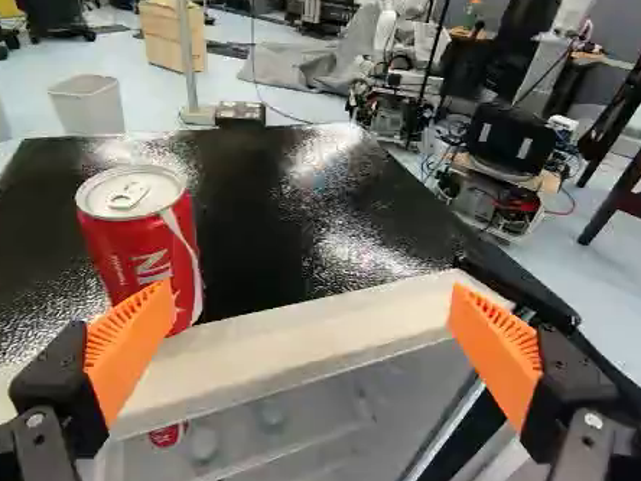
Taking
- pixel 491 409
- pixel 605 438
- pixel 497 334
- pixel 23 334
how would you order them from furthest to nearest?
pixel 491 409 → pixel 23 334 → pixel 497 334 → pixel 605 438

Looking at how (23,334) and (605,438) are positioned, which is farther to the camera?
(23,334)

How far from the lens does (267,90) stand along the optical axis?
3074 mm

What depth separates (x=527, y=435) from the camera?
0.123 metres

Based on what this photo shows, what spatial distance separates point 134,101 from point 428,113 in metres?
2.224

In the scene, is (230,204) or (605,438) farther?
(230,204)

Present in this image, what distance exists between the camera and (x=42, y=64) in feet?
10.044

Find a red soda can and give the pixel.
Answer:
(136, 250)

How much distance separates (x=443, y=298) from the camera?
290 millimetres

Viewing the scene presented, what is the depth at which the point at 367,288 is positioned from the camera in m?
0.291

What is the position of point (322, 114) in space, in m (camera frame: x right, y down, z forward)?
(0.016, -1.038, 2.772)

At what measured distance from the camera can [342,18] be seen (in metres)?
4.922

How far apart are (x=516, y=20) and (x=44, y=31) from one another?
4730 mm

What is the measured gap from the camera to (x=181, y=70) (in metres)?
3.246

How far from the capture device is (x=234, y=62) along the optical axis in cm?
371.1

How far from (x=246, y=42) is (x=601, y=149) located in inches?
167.60

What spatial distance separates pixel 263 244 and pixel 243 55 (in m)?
4.402

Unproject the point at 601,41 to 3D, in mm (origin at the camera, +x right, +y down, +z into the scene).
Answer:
(2068, -1467, 2427)
